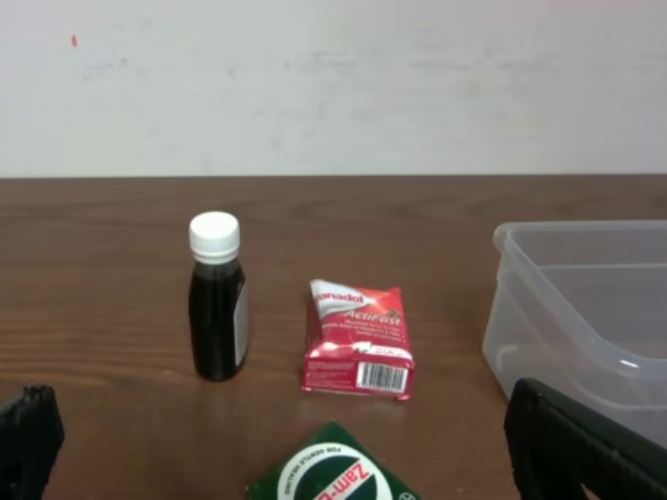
The left/right gap between the gripper fingers and the container @ (612, 317) measures 24.2 centimetres right.
The separation between the fingertips and the bottle measures 20.1 centimetres.
Ignoring sideways offset, the container @ (612, 317) is ahead of the fingertips along the tool axis by 20.3 centimetres.
